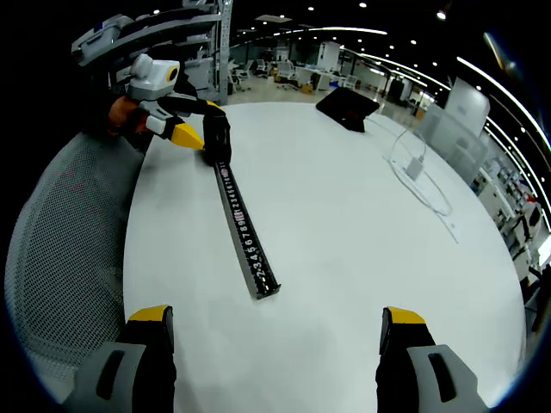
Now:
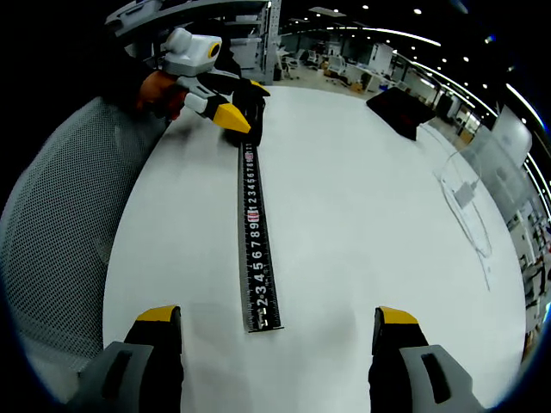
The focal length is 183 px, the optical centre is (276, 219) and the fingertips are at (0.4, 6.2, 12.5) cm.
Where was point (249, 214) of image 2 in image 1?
[235, 215]
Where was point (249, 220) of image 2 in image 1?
[237, 220]
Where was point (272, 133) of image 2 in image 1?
[239, 151]
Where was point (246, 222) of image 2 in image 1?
[235, 222]
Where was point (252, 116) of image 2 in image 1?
[221, 138]
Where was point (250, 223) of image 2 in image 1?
[238, 221]
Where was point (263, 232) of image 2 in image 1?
[250, 226]
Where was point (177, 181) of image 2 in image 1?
[166, 204]
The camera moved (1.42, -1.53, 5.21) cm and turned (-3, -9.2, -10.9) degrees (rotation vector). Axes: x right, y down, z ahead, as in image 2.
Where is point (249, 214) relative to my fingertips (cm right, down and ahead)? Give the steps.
Same point in image 1: (235, 215)
Lens distortion: small
Corrected for the turn = (235, 215) rotated by (3, 9.2, 10.9) degrees = (267, 201)
Parallax in x = 267 - 249 = 18 px
Pixels from centre = 267 - 276 = -9 px
Depth = (focal length · move right - pixels from centre · move ahead) / parallax = (183 · 1.42 - (-9) · 5.21) / 18 = (259.86 - (-46.89)) / 18 = 306.75 / 18 = 17.0 cm
Right of the camera = (x - centre x) · depth / focal length = (249 - 276) · 17.0 / 183 = -2.5 cm
Down from the camera = (y - centre y) · depth / focal length = (214 - 219) · 17.0 / 183 = -0.5 cm
Offset = (right, down, depth) - fingertips = (-2.5, -0.5, 17.0) - (0.4, 6.2, 12.5) = (-2.9, -6.7, 4.5) cm
Is that point where the fingertips would close? no
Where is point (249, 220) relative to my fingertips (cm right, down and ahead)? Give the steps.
Same point in image 1: (237, 220)
Lens distortion: small
Corrected for the turn = (237, 220) rotated by (3, 9.2, 10.9) degrees = (268, 206)
Parallax in x = 268 - 249 = 19 px
Pixels from centre = 268 - 276 = -8 px
Depth = (focal length · move right - pixels from centre · move ahead) / parallax = (183 · 1.42 - (-8) · 5.21) / 19 = (259.86 - (-41.68)) / 19 = 301.54 / 19 = 15.9 cm
Right of the camera = (x - centre x) · depth / focal length = (249 - 276) · 15.9 / 183 = -2.3 cm
Down from the camera = (y - centre y) · depth / focal length = (220 - 219) · 15.9 / 183 = 0.1 cm
Offset = (right, down, depth) - fingertips = (-2.3, 0.1, 15.9) - (0.4, 6.2, 12.5) = (-2.7, -6.1, 3.4) cm
Is that point where the fingertips would close? no
